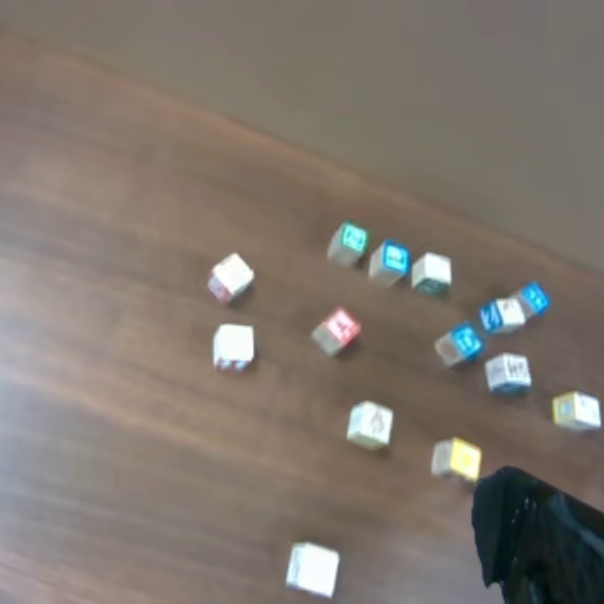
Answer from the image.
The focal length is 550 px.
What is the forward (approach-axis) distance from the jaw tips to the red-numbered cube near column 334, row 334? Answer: Something like 38.6 cm.
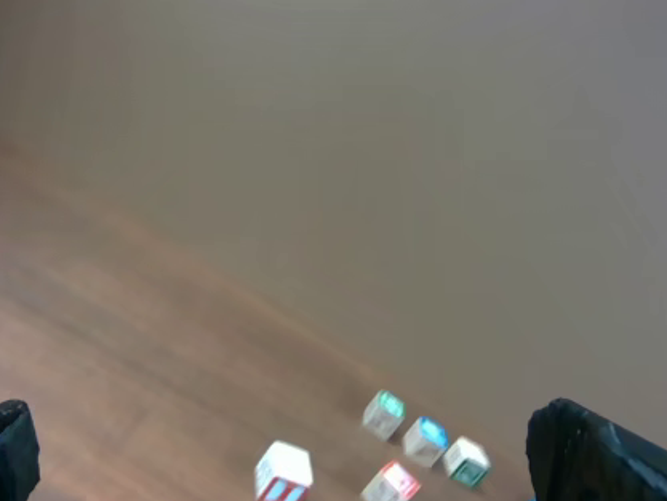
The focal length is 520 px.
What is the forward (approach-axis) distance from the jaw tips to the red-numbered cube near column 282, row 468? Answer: Something like 19.0 cm.
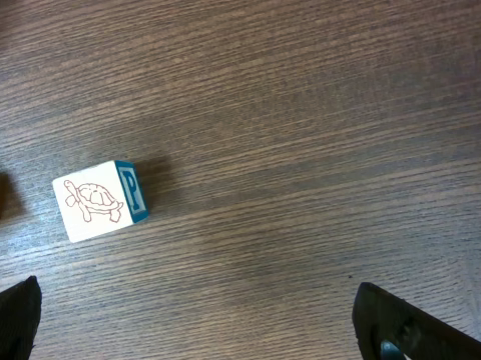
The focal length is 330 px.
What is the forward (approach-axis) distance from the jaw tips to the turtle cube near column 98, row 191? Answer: Something like 5.4 cm.
